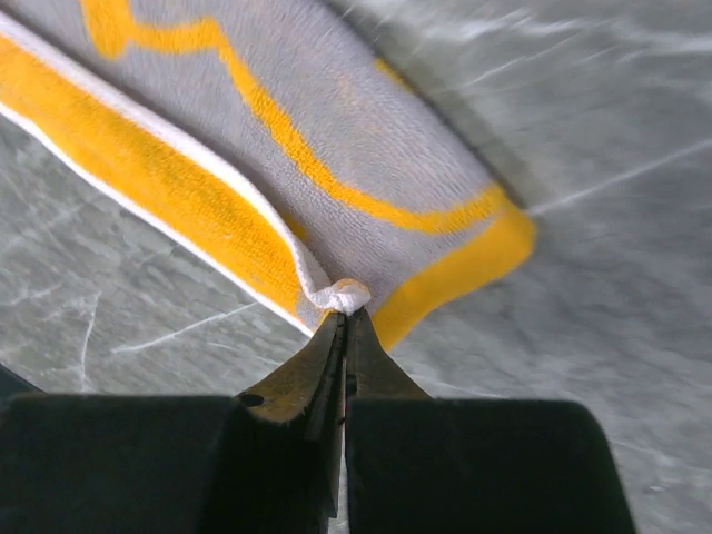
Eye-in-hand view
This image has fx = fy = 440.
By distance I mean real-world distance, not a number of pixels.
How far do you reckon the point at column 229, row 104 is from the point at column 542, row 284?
Approx. 127 mm
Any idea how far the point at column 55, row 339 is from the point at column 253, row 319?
Approx. 154 mm
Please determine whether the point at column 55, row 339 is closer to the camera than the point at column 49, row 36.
No
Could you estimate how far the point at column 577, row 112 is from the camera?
Approx. 124 mm
